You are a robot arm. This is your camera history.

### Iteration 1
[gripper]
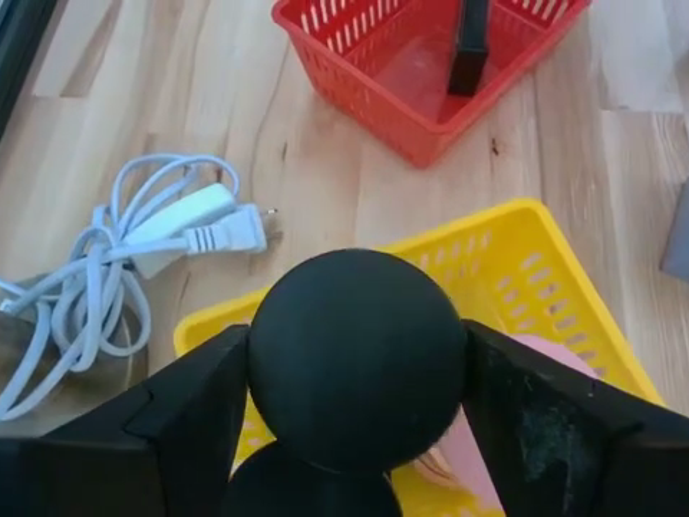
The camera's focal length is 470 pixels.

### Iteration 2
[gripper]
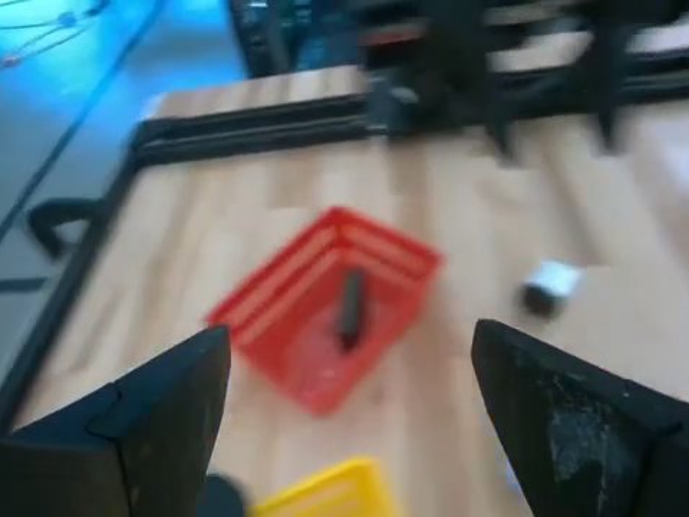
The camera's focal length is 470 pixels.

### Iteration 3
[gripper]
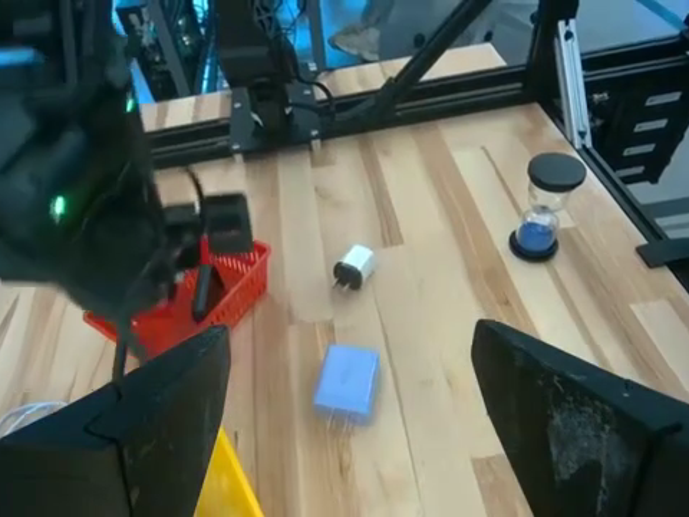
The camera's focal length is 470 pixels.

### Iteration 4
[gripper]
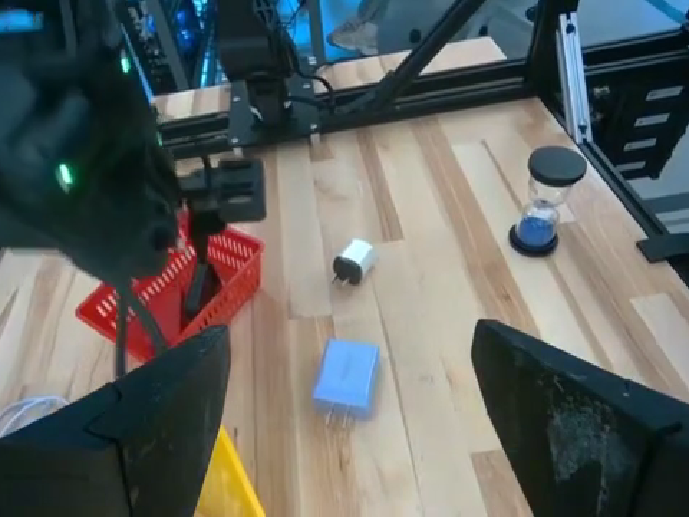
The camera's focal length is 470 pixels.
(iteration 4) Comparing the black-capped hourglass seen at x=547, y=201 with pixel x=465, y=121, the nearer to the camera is the black-capped hourglass seen at x=547, y=201.
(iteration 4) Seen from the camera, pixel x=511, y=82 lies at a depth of 64.7 cm.
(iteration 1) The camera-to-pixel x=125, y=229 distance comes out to 21.3 cm.
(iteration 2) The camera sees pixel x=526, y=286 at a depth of 35.4 cm.
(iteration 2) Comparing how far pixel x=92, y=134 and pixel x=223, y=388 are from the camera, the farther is pixel x=92, y=134.
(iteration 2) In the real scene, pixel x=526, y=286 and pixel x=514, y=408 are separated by 28.3 cm, point to point.
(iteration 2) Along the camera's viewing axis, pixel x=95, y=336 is 41.5 cm out.
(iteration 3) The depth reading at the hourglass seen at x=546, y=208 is 43.4 cm.
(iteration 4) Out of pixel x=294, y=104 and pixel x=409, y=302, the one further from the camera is pixel x=294, y=104.
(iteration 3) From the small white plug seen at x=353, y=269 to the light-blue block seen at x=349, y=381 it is 11.6 cm.
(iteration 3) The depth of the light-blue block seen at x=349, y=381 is 37.6 cm.
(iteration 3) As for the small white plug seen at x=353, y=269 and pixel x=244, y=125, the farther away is pixel x=244, y=125.
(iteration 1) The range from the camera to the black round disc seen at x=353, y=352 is 9.3 cm.
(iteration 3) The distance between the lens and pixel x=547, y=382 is 8.0 cm.
